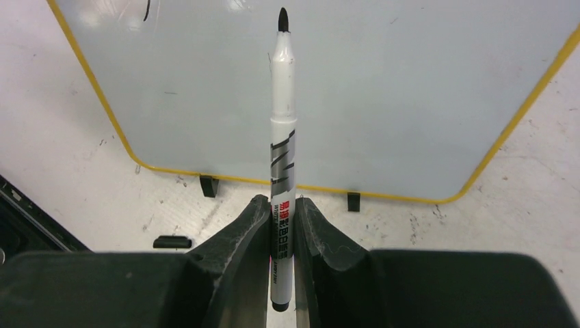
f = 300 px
If I'm looking through this camera, how far away is point column 287, row 137?
a. 10.9 centimetres
b. 5.2 centimetres
c. 22.7 centimetres
a. 10.9 centimetres
Which one is more in the foreground, point column 560, row 39 or point column 249, row 132?
a. point column 249, row 132
b. point column 560, row 39
b. point column 560, row 39
Which would the camera see as farther away: point column 453, row 188 or point column 29, row 174?
a. point column 29, row 174
b. point column 453, row 188
a. point column 29, row 174
What is the Euclidean distance between point column 287, row 137 and point column 453, row 188?
a. 24.1 centimetres
b. 14.4 centimetres
a. 24.1 centimetres
camera to point column 216, row 96 longer than camera to point column 292, row 37?
a. No
b. Yes
b. Yes
